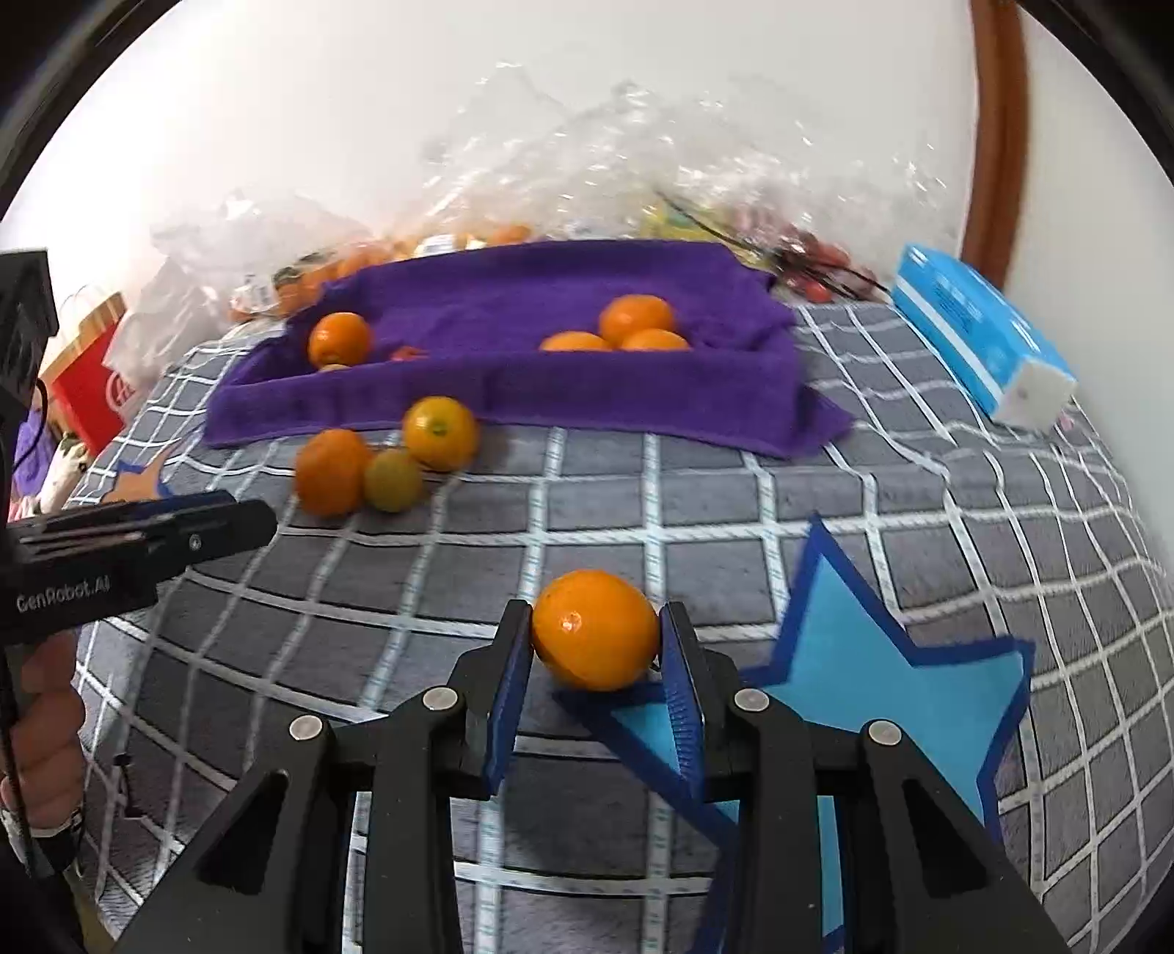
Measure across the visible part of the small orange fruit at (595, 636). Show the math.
Physical size ≈ 3.1 cm
Opposite edges: (595, 569), (595, 691)
Size in the image = 691 − 569 = 122 px
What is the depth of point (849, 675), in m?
0.12
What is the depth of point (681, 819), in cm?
9.3
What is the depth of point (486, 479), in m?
0.19
